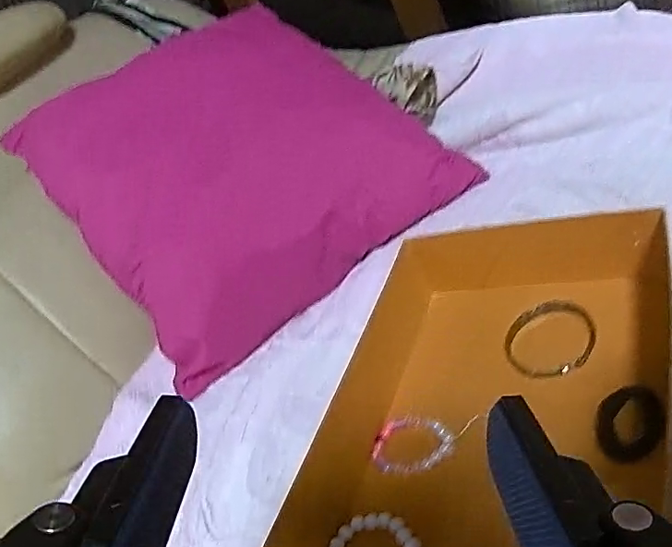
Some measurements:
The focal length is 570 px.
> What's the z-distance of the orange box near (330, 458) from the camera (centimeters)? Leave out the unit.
33.2
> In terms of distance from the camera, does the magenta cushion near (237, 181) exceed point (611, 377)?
yes
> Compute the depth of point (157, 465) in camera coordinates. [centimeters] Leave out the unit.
9.7
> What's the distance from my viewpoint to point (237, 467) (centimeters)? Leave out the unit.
41.0
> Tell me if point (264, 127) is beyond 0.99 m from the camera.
no
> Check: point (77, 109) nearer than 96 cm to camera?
yes
